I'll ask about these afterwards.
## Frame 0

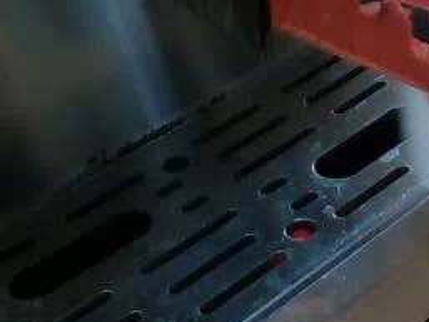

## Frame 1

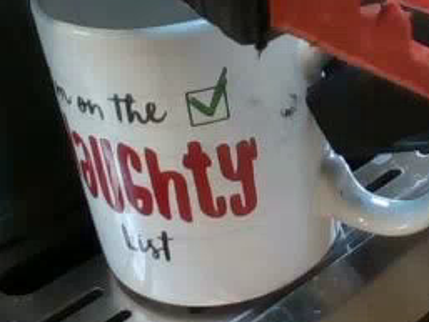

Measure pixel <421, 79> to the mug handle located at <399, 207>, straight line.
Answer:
approximately 14.3cm
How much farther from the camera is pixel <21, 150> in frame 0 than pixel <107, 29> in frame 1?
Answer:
11.4cm
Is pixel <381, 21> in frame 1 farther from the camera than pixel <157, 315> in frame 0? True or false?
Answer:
false
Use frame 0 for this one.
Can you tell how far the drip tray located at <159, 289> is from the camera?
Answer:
approximately 32.6cm
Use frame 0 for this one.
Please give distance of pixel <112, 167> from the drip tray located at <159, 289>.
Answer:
approximately 8.3cm
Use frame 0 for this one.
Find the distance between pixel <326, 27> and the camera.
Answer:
approximately 17.5cm
